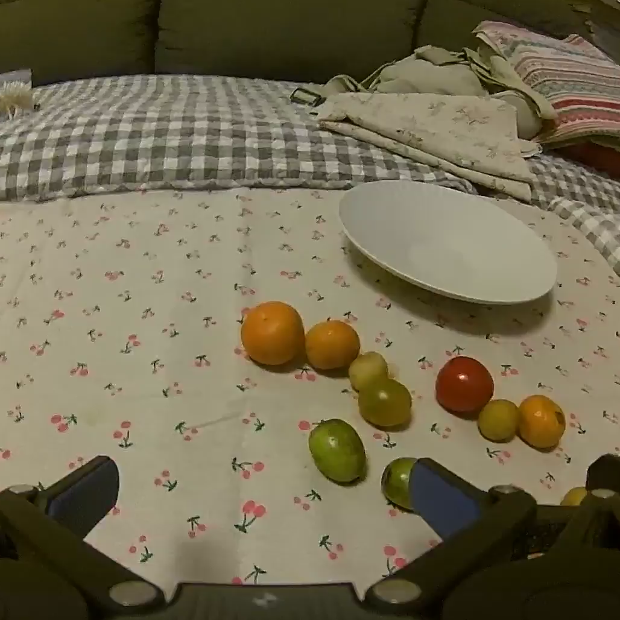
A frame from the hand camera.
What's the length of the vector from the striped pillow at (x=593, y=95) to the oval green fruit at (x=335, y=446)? 77.2 centimeters
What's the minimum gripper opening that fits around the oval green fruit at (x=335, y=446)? 2.7 centimeters
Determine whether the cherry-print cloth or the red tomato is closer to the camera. The red tomato
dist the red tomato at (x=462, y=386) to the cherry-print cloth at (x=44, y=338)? 29.3 centimeters
